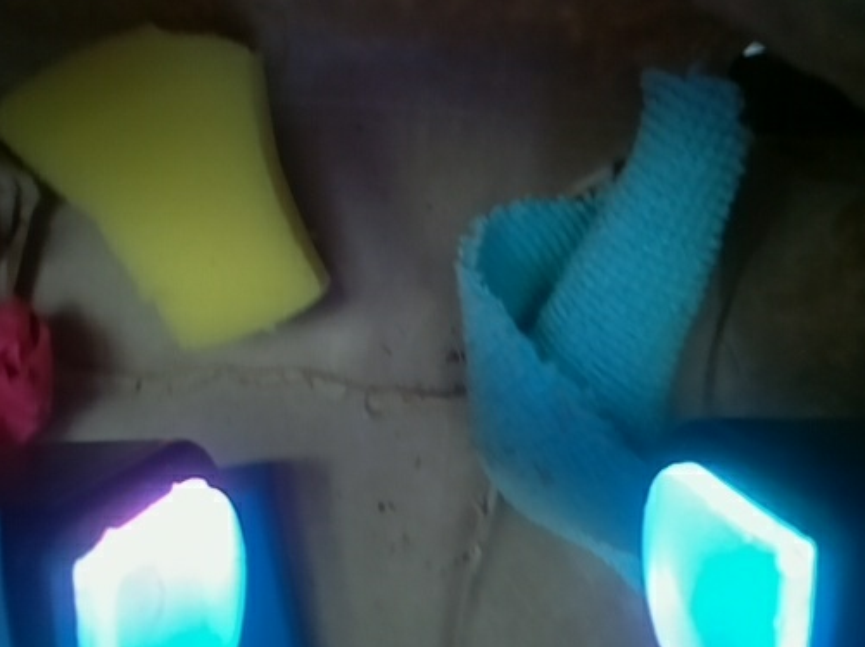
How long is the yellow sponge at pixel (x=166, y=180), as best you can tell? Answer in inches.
Somewhere around 2.3 in.
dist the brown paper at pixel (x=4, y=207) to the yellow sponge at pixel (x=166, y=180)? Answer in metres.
Close to 0.042 m.
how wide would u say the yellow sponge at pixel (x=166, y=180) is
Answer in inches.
About 1.4 in across.
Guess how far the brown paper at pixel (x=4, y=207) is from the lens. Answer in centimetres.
It's 10.8 cm away.
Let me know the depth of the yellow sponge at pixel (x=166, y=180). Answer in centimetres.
It's roughly 9.4 cm from the lens.
